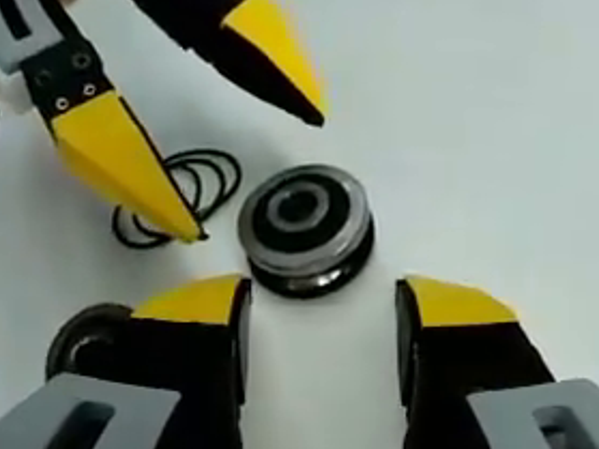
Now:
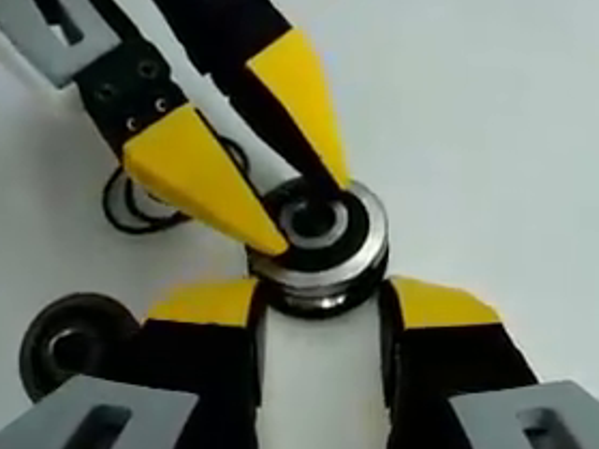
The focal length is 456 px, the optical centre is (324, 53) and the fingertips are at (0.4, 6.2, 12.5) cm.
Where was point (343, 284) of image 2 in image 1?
[329, 263]
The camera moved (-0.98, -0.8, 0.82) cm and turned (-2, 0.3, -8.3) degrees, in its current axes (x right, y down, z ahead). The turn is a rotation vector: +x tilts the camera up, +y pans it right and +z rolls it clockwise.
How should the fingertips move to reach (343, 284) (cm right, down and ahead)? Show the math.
Match in image 1: (329, 263)
Lens distortion: too large to triangulate
Depth ≈ 10.8 cm
Right of the camera ≈ 0.5 cm
Down from the camera ≈ 6.0 cm
From the fingertips = (right, down, depth) - fingertips = (0.5, 6.0, 10.8) - (0.4, 6.2, 12.5) = (0.1, -0.2, -1.7) cm
Is that point where the fingertips would close? yes
